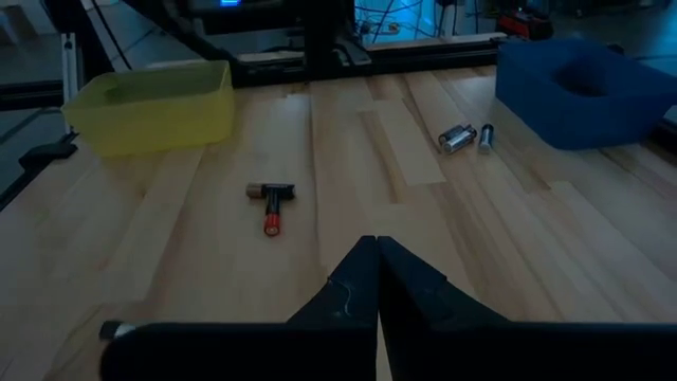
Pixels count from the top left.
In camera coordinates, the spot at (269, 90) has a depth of 56.7 centimeters.
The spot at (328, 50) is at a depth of 56.4 centimeters.
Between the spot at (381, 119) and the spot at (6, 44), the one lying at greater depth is the spot at (6, 44).
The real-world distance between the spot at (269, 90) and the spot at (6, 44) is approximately 516.8 centimeters.
